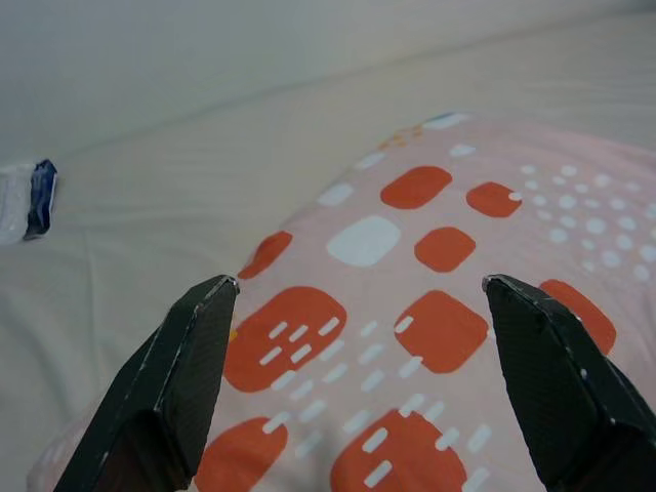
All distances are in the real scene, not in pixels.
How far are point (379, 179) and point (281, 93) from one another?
0.528m

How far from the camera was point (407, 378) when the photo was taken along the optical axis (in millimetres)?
256

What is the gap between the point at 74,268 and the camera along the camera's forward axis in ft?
1.960

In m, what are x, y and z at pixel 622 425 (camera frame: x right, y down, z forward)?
(0.044, 0.028, 0.063)

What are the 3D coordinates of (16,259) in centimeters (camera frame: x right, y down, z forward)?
(-48.6, 2.1, 63.1)

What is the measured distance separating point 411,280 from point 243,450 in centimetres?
15.8

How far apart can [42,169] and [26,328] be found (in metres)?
0.322

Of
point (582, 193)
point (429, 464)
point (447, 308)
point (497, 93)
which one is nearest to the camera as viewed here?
point (429, 464)

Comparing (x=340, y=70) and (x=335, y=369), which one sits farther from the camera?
(x=340, y=70)

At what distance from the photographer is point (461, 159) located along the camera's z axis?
0.398 m

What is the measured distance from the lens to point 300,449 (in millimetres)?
242

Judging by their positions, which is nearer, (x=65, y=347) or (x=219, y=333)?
(x=219, y=333)

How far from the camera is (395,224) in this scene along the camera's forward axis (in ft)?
1.113

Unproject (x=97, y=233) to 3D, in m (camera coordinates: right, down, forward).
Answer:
(-0.364, -0.020, 0.637)

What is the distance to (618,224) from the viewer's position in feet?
1.088

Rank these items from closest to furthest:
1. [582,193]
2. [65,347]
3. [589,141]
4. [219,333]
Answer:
[219,333] → [582,193] → [589,141] → [65,347]

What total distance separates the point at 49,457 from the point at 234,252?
0.298 metres

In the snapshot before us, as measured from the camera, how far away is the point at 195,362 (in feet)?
0.261

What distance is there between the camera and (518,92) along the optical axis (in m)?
0.793

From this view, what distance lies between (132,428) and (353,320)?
22.9 centimetres

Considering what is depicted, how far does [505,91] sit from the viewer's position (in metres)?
0.796

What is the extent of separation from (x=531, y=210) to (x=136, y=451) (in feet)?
1.131

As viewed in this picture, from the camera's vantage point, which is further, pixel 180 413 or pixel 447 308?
pixel 447 308
